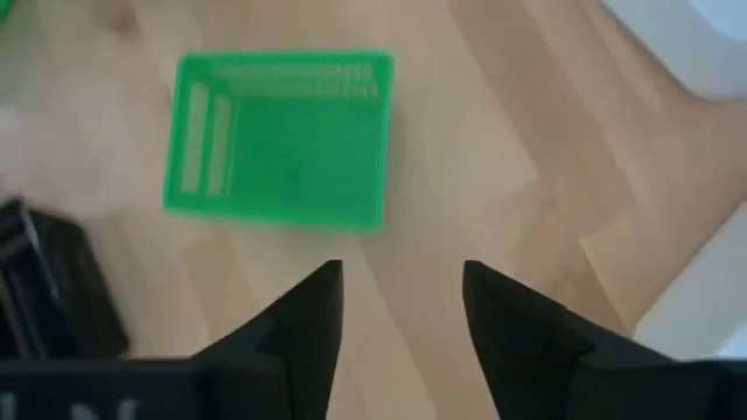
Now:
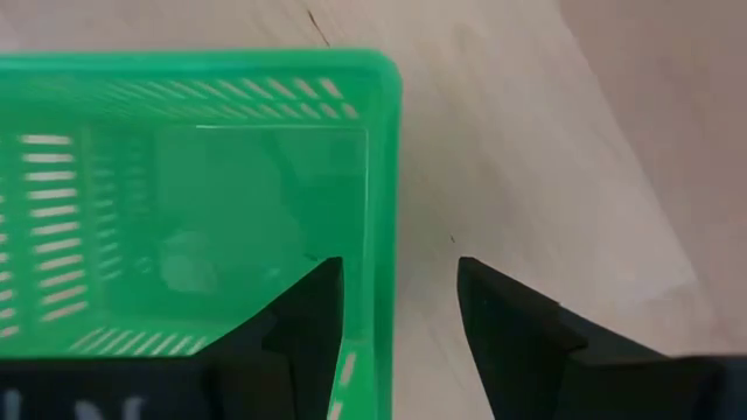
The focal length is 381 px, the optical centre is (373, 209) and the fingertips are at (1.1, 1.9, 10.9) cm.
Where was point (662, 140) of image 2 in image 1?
[519, 108]
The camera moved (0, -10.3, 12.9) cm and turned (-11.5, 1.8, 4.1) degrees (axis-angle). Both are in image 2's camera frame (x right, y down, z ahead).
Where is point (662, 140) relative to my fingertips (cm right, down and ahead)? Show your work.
Same point in image 1: (519, 108)
Lens distortion: small
Without the rotation = (519, 108) rotated by (11.5, -1.8, -4.1) degrees = (506, 11)
Shift in x = 506 - 662 = -156 px
Pixels from centre = 506 - 373 = 133 px
Depth = (focal length · move right - pixels from centre · move ahead) / shift = (381 · 0 - 133 · 12.9) / (-156) = (0 - 1715.7) / (-156) = -1715.7 / (-156) = 11.0 cm
Right of the camera ≈ 8.5 cm
Down from the camera ≈ -2.0 cm
From the fingertips = (right, down, depth) - fingertips = (8.5, -2.0, 11.0) - (1.1, 1.9, 10.9) = (7.4, -3.9, 0.1) cm
If I closed now, would that point be between the fingertips? no
